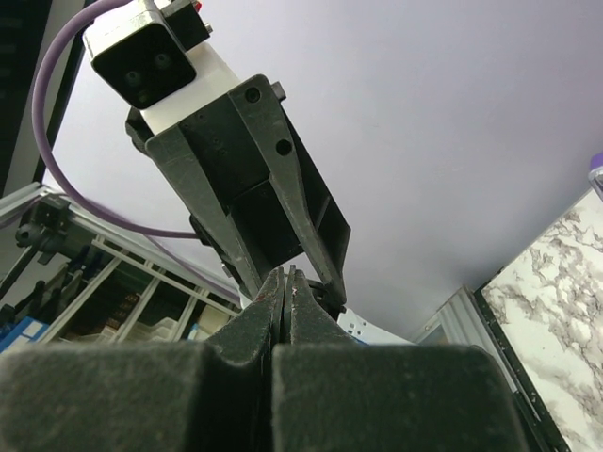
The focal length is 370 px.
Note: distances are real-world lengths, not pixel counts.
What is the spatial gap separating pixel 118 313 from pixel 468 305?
7.380 feet

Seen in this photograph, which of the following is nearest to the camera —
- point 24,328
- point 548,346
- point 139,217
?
point 548,346

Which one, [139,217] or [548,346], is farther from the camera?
[139,217]

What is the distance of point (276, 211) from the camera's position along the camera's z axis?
208mm

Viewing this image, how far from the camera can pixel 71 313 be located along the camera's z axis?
2.150m

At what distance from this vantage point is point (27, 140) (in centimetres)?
253.7

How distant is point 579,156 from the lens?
27.49 inches

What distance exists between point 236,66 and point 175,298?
2378mm

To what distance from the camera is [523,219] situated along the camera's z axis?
76.8cm

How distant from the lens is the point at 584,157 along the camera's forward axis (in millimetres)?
699

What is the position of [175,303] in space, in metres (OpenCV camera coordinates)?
(-0.958, 0.566, 2.755)

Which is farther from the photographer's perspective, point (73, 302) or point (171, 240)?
point (73, 302)

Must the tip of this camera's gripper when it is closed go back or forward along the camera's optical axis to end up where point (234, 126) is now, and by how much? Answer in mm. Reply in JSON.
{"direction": "forward", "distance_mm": 49}

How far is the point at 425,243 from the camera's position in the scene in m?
0.811

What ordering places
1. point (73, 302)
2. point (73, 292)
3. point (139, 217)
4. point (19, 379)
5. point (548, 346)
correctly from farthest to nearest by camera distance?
point (73, 292) > point (73, 302) > point (139, 217) > point (548, 346) > point (19, 379)

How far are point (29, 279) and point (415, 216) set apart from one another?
8.197 ft

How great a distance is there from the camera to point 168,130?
19.5 centimetres

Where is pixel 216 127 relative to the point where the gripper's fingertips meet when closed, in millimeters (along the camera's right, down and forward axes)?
(-41, -74, 50)

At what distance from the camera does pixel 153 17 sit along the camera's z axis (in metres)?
0.177

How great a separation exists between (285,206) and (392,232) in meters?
0.644

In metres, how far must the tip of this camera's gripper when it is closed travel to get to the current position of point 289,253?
0.067

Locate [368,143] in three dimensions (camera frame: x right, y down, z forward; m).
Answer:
(0.125, -0.162, 0.711)

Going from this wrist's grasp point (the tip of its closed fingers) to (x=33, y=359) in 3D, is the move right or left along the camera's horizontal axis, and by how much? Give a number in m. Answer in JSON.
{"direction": "left", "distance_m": 0.019}

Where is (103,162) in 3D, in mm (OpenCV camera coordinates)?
(-408, -133, 746)

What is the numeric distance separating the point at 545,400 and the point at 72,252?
2.928 metres

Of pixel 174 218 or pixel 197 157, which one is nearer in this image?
pixel 197 157

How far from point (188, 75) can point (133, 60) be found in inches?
1.18
